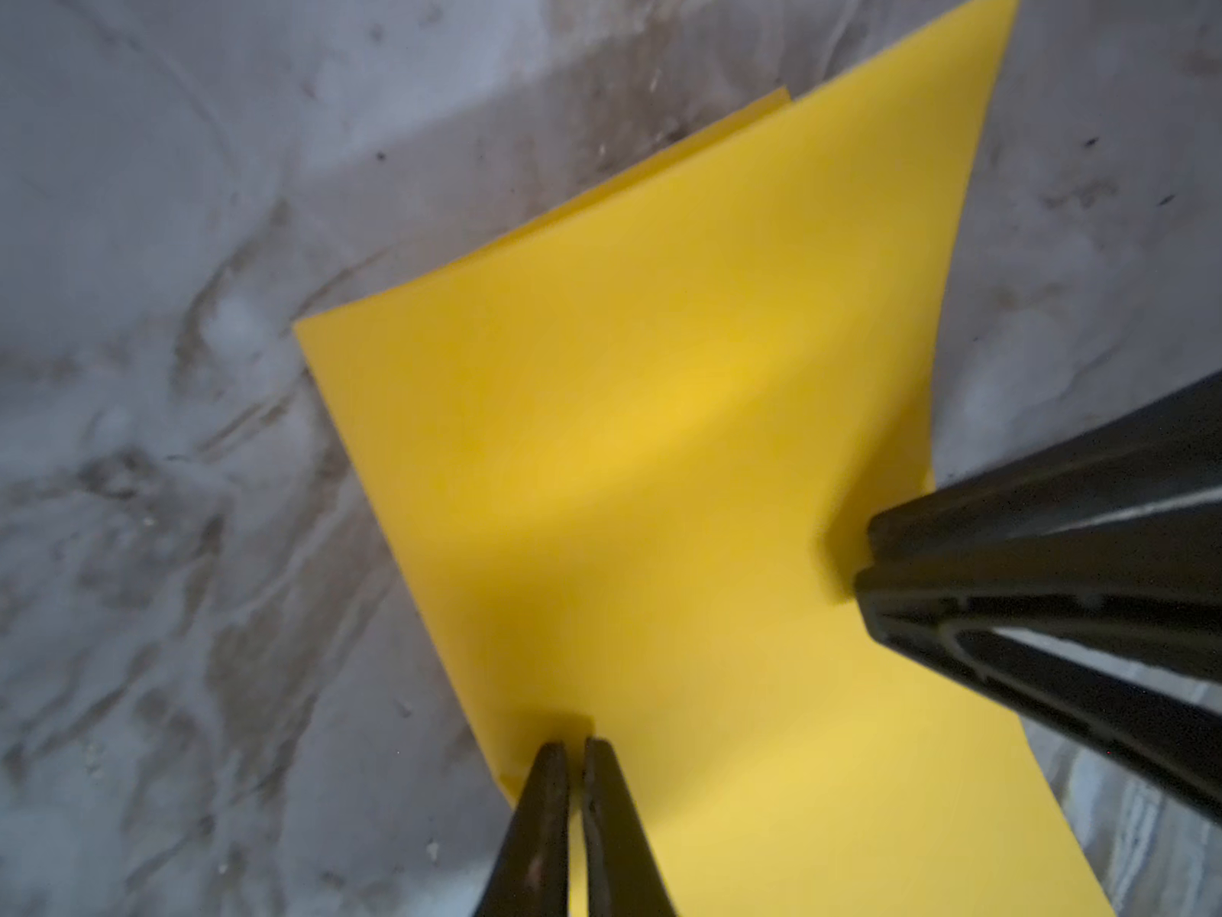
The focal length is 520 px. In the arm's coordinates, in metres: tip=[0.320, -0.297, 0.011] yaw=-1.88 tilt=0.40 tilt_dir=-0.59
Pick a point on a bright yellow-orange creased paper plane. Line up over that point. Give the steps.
Bright yellow-orange creased paper plane: at (632, 415)
Where the gripper would land: (567, 772)
Error right in the picture ≈ 0.011 m
Error up in the picture ≈ 0.062 m
Picture right, in the arm's axes = (cos(yaw), sin(yaw)) = (cos(-1.88), sin(-1.88)) = (-0.304, -0.953)
Picture up, in the arm's axes = (-sin(yaw), cos(yaw)) = (0.953, -0.304)
Move = error right × picture right + error up × picture up = 0.011 × (-0.304, -0.953) + 0.062 × (0.953, -0.304) = (0.056, -0.029) m
Goal = tip + move = (0.320, -0.297) + (0.056, -0.029) = (0.376, -0.326) m
Distance to move = √(0.056² + (-0.029)²) = 0.063 m
Lined up already (within 0.02 m)? 0.063 ≥ 0.02, so no
